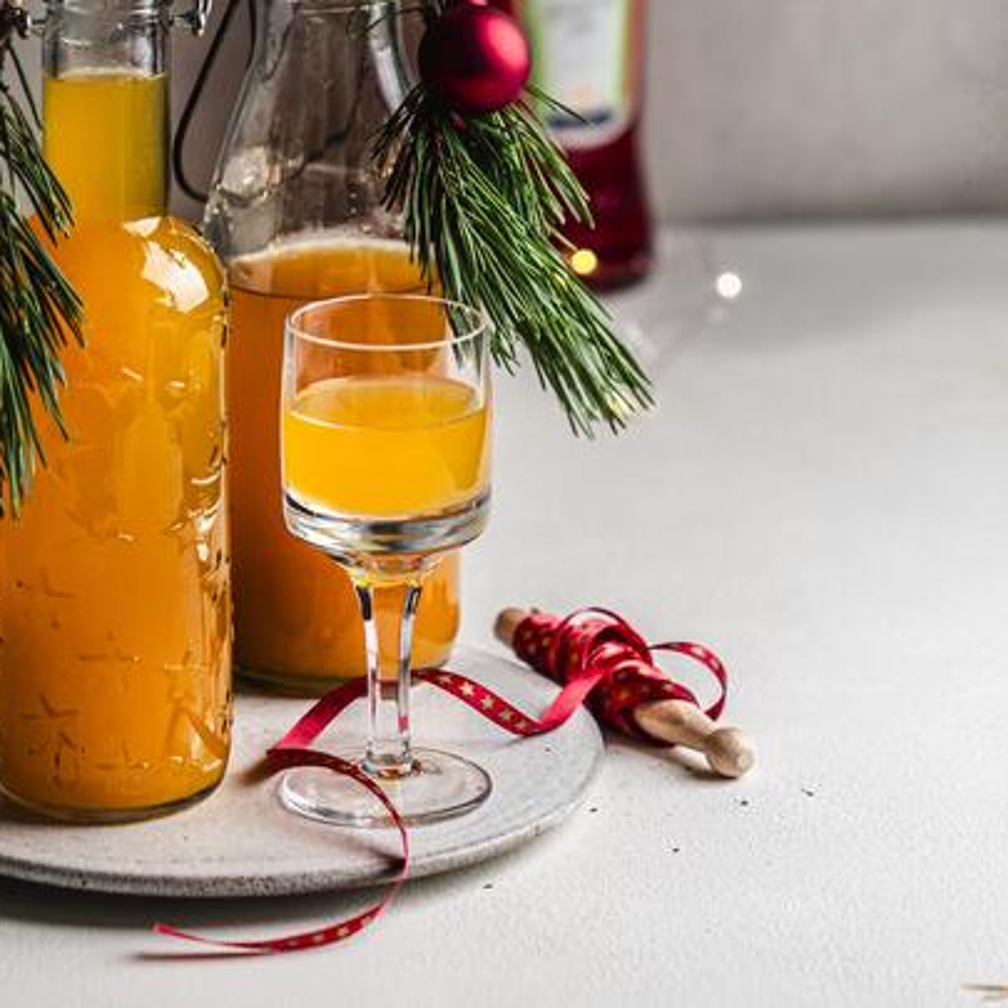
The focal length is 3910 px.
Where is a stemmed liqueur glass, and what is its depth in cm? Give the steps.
Location: (389, 508)
Endpoints: (384, 294), (384, 822)
Size in pixels = 822 − 294 = 528 px
True size ≈ 13.0 cm
Depth = focal length × true size / size in pixels = 3910 × 13.0 / 528 = 96.3 cm
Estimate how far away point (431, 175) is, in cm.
98.4
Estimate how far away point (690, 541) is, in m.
1.220
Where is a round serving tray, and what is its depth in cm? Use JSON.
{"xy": [222, 830], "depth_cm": 97.1}
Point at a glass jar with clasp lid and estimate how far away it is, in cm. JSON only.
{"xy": [317, 192], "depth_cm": 101.5}
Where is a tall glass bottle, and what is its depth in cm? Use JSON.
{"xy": [128, 399], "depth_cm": 95.3}
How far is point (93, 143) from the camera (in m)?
0.945
